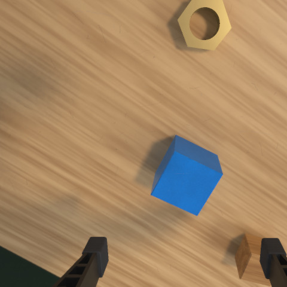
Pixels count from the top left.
Please report the distance between the lens and the cube @ (x=186, y=176). Give it in centimetres. No need to be exact.
Answer:
The depth is 21 cm.
Check whether the distance from the camera to the surface at (x=56, y=26) is below 30 cm.
Answer:
Yep.
What is the direct line distance between the cube @ (x=186, y=176) and the nut @ (x=219, y=16)? Give it in centimetres. No need to be exact.
Answer:
roughly 11 cm
the nut @ (x=219, y=16) further from lens than the surface at (x=167, y=229)
Answer:
Nope.
Of the surface at (x=12, y=217) and the surface at (x=147, y=88), which one is farther from the camera?
Answer:
The surface at (x=12, y=217), I'd say.
Tell me the distance from the viewpoint to the surface at (x=173, y=50). Give it in centimetres. No need to be exact.
Answer:
Roughly 22 cm from the viewpoint.
Tell me the distance from the camera to the surface at (x=247, y=160). Give it in centimetres. No need to be exact.
Answer:
Somewhere near 24 cm.
